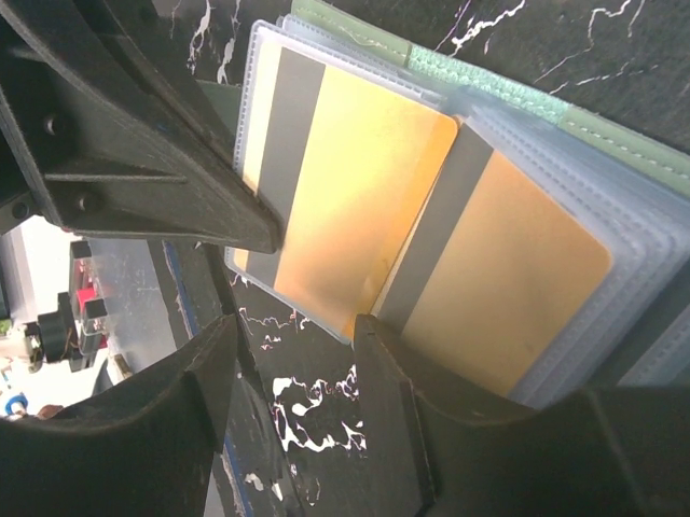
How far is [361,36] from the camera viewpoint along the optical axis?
0.484ft

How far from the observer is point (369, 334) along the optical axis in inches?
4.86

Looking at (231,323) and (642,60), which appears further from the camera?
(231,323)

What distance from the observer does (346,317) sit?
15.6 cm

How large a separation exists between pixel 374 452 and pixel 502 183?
0.223 ft

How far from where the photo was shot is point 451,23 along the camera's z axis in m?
0.127

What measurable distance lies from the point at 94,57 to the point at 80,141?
0.034 meters

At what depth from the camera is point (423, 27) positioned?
0.440 feet

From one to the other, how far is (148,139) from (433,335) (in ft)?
0.329

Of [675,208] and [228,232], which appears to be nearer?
[675,208]

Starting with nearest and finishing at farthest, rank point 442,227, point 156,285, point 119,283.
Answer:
point 442,227 → point 156,285 → point 119,283

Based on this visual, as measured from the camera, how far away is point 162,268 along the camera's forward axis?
0.393 meters

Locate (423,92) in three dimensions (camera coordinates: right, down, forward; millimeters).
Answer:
(18, -39, 111)

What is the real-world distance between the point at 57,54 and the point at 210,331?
0.085 m

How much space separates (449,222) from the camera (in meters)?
0.114

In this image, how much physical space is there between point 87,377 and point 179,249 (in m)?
0.875

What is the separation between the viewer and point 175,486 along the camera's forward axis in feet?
0.263

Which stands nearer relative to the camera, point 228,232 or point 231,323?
point 231,323

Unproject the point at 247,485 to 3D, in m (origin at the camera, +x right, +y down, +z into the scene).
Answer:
(-0.069, 0.161, 0.322)

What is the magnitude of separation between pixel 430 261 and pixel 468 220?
0.056ft

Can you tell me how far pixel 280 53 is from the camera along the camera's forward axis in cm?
11.6

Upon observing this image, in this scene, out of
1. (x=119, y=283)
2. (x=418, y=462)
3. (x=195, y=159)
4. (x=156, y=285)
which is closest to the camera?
(x=418, y=462)

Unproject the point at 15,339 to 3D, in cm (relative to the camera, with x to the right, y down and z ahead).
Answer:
(-69.0, 17.1, 91.2)
